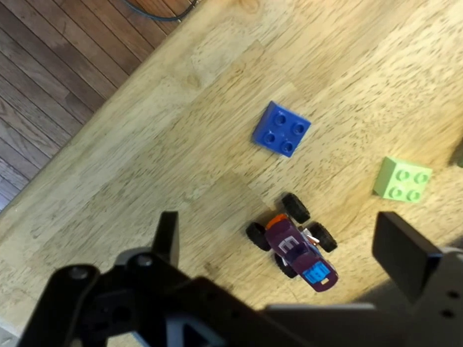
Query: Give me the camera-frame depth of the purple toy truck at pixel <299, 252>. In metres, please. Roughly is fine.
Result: 0.30 m
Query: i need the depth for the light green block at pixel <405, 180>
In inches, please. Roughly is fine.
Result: 12 in
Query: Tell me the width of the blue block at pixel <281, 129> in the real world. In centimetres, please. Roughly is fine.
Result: 4 cm
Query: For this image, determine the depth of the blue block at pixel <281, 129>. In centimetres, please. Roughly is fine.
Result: 28 cm
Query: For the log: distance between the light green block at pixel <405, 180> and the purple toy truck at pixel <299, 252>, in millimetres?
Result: 104 mm
